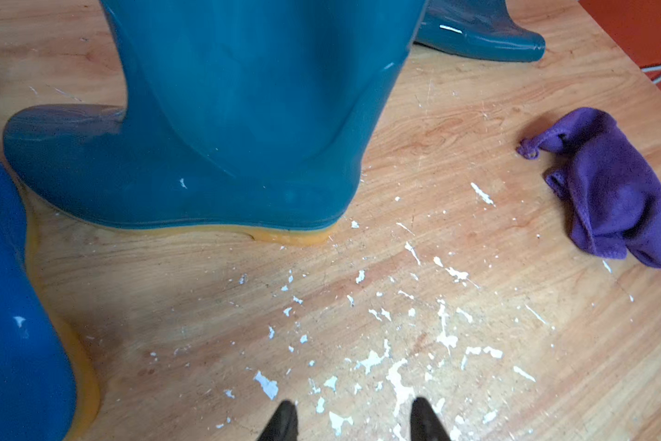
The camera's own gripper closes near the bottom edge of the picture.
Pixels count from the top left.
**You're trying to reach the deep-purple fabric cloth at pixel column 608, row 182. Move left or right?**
right

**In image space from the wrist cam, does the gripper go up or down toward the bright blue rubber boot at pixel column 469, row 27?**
up

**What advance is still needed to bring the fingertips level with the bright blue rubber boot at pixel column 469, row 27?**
about 37.0 cm

